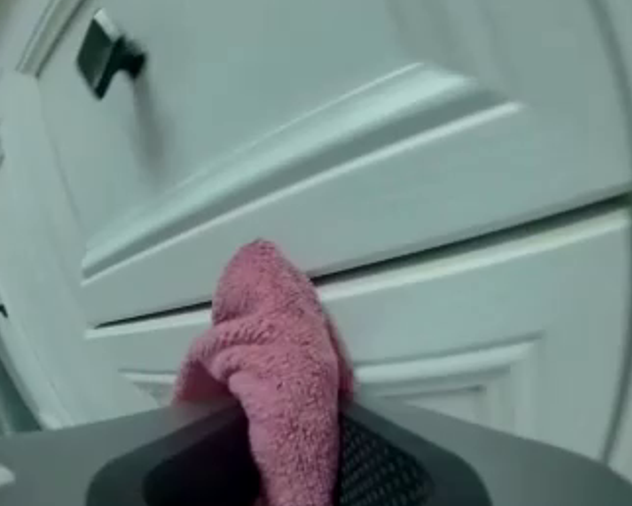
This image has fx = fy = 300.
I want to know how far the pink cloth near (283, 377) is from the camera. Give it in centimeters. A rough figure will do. about 9 centimeters
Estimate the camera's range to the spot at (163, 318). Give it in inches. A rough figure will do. about 6 inches
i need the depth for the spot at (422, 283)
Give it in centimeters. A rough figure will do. about 9 centimeters
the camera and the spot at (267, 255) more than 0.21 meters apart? no
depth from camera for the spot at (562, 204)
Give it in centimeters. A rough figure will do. about 7 centimeters
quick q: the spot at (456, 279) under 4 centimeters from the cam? no
